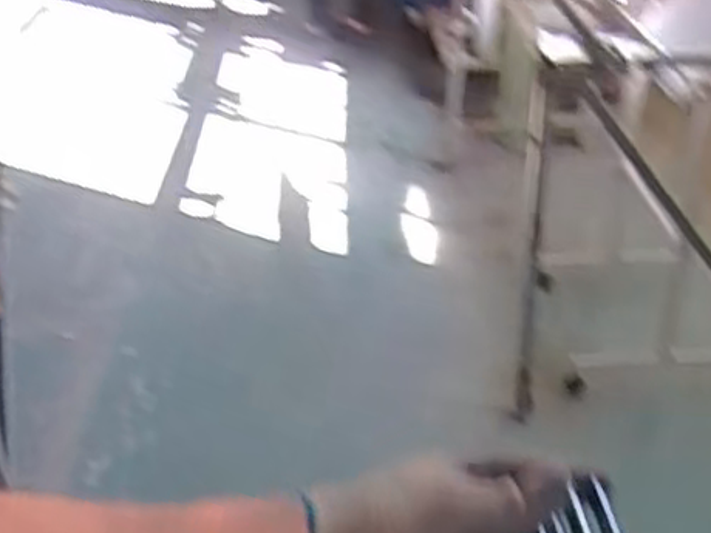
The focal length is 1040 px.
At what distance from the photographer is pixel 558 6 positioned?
8.143 feet

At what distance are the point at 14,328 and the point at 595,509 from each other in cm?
232.0

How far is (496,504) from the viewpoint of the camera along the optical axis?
51.4cm

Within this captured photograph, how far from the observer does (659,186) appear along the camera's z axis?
263.1 cm

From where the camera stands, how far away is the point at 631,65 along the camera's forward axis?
6.937 ft

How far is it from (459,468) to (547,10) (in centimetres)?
217.4

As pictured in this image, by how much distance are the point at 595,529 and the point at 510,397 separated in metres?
1.984

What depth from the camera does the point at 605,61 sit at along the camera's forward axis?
213.3 cm

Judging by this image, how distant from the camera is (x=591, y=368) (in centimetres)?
240.0

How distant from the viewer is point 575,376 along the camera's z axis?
7.894ft

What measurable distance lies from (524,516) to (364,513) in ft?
0.262

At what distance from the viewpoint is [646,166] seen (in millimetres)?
2597

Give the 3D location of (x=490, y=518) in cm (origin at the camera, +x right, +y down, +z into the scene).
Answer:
(6.7, 12.4, 50.7)

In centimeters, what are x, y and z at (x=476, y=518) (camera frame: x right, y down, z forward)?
(6.0, 12.4, 50.6)

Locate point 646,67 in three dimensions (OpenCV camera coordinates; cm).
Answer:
(61.0, -41.8, 213.1)

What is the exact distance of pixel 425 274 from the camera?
2851 mm
